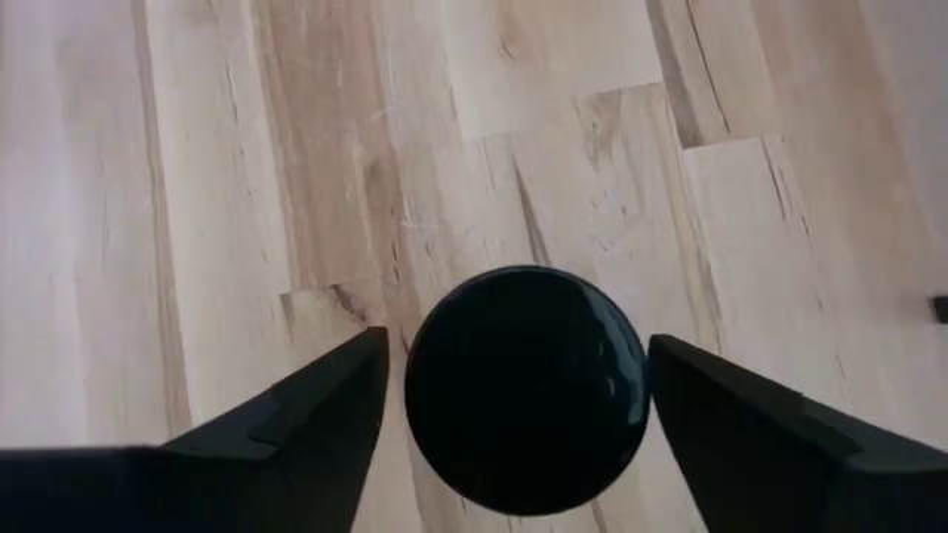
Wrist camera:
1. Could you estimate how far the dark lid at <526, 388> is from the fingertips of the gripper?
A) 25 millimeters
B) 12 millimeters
A)
